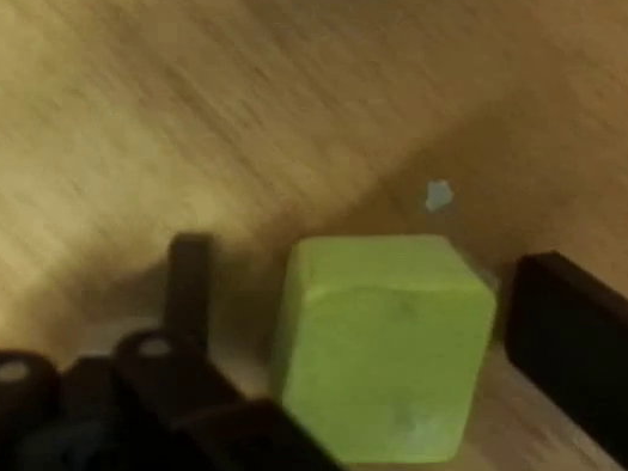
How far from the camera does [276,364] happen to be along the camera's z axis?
163mm

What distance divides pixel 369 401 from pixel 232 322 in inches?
1.38

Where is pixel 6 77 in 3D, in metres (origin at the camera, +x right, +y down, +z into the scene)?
(-0.058, -0.030, 0.160)

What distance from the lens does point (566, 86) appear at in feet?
0.544

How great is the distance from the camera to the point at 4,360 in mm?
111

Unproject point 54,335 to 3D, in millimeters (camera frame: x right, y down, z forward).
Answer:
(-52, 20, 172)

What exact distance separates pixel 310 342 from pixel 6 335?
0.215ft

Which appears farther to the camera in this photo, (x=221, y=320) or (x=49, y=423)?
(x=221, y=320)

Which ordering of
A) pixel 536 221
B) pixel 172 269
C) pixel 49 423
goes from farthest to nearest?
pixel 536 221 > pixel 172 269 > pixel 49 423

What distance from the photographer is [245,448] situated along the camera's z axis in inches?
3.65

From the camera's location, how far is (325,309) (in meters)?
0.145

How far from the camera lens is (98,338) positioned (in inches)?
6.71

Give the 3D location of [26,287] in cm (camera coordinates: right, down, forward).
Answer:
(-5.7, 1.0, 16.9)

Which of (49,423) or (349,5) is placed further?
(349,5)

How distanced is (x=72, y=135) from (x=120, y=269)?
0.028m

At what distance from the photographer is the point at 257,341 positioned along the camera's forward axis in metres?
0.174

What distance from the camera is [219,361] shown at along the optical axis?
0.174 meters

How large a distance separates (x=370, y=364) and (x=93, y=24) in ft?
0.260

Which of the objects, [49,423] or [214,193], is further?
[214,193]

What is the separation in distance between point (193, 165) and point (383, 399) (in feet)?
0.183

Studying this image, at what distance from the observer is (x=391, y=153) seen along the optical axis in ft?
0.548

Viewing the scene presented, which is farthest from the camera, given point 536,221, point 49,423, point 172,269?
point 536,221
